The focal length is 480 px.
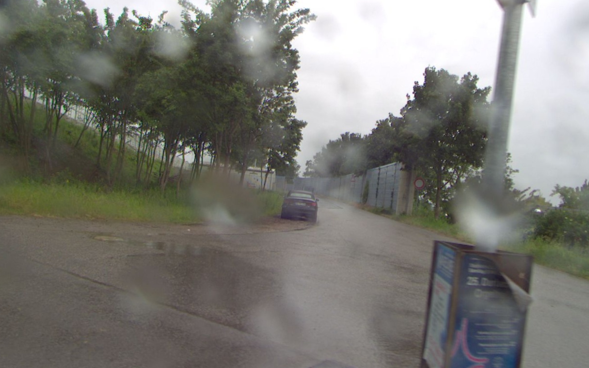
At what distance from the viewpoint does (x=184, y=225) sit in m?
15.5

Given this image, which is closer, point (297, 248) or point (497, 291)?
point (497, 291)

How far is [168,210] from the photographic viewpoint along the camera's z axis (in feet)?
56.7

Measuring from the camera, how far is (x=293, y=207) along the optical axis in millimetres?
22649

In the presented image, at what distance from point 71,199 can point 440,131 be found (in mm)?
22980

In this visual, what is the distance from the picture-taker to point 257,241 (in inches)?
505

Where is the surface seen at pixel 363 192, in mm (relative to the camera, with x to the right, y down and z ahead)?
(8209, 1022, 57025)

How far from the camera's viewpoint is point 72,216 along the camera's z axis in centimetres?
1304

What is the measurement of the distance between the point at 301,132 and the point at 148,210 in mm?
18204

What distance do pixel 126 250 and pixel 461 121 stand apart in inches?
1037

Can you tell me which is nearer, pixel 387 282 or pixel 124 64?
pixel 387 282

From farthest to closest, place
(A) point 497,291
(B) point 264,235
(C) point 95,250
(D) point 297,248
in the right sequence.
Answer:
(B) point 264,235, (D) point 297,248, (C) point 95,250, (A) point 497,291

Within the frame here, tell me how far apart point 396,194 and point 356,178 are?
2912 centimetres

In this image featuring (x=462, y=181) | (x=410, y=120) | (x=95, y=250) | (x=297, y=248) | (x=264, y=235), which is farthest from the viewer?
(x=462, y=181)

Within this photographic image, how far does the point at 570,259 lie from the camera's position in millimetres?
14979

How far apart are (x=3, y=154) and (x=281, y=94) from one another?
17935 millimetres

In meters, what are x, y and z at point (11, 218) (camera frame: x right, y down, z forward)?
(-6.83, 0.81, 11.57)

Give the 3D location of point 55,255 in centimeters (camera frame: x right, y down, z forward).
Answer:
(-388, 112, 776)

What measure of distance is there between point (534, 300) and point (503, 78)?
1.42 metres

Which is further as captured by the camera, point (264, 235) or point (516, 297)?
point (264, 235)

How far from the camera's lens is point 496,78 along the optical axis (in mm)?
3234

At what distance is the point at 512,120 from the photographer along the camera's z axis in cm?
322

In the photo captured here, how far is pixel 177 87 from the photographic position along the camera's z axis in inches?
728
